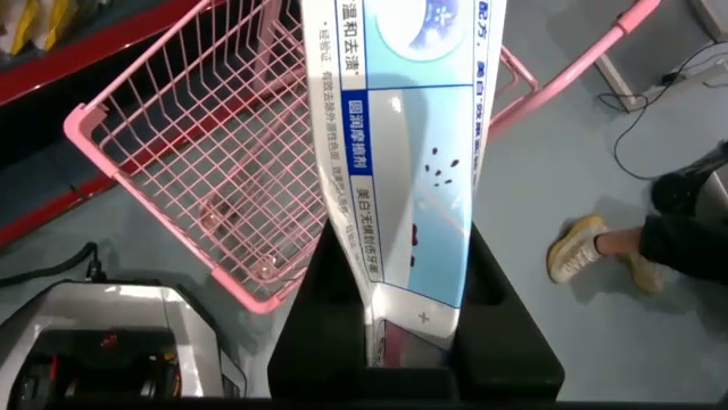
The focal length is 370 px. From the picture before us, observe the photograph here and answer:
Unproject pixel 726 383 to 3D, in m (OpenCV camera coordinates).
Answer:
(1.509, 0.716, 1.531)

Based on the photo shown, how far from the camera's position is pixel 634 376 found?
1415mm

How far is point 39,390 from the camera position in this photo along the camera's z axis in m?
0.816

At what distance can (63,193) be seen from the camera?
986 millimetres

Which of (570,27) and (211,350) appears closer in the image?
(211,350)

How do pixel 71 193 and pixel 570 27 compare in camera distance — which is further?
pixel 570 27

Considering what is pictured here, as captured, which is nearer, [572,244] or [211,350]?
[211,350]

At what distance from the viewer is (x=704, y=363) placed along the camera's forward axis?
1.525 m

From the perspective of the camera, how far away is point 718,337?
1.549 m

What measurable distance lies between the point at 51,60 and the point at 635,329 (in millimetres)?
1909

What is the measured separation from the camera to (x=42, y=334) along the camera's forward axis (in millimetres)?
816

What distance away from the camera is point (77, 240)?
3.494 ft

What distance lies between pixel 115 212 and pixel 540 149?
1.462 meters

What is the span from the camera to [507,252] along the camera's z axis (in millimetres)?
1347

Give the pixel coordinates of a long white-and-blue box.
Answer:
(408, 148)

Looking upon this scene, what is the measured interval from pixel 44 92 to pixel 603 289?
1730mm

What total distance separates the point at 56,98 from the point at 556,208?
1.533 m

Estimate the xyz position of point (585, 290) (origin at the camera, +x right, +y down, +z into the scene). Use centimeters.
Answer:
(84.2, 30.9, 137.7)
